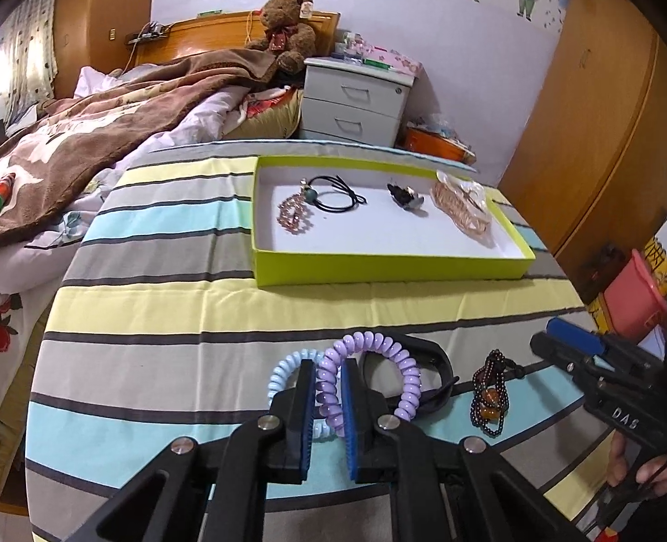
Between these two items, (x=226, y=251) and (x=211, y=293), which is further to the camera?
(x=226, y=251)

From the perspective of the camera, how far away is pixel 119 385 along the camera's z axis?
125 mm

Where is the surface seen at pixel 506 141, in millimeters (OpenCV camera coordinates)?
(913, -705, 1167)

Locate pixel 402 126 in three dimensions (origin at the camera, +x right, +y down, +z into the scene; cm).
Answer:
(32.6, -68.8, 117.6)

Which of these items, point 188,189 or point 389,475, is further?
point 188,189

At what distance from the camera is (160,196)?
0.254 meters

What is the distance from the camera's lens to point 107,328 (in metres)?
0.148

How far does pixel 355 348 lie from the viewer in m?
0.131

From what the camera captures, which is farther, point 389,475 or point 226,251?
point 226,251

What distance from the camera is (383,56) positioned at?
3.200 ft

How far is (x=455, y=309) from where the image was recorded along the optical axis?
21.6 centimetres

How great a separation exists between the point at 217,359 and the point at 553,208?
1.042 metres

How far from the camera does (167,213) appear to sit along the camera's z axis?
23.6 cm

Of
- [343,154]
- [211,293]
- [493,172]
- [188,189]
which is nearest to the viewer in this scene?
[211,293]

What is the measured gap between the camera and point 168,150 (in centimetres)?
33.1

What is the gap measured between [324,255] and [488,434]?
6.55 inches

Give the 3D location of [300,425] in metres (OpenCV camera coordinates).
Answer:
(-0.010, 0.047, 0.076)

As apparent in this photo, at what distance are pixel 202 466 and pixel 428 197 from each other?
348mm

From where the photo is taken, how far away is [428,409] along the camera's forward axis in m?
0.145

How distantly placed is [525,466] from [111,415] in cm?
27.8

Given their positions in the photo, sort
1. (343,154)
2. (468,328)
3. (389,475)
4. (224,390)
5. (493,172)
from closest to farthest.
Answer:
(389,475) → (224,390) → (468,328) → (343,154) → (493,172)

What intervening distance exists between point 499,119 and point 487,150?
19.7 centimetres

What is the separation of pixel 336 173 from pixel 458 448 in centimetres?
28.6
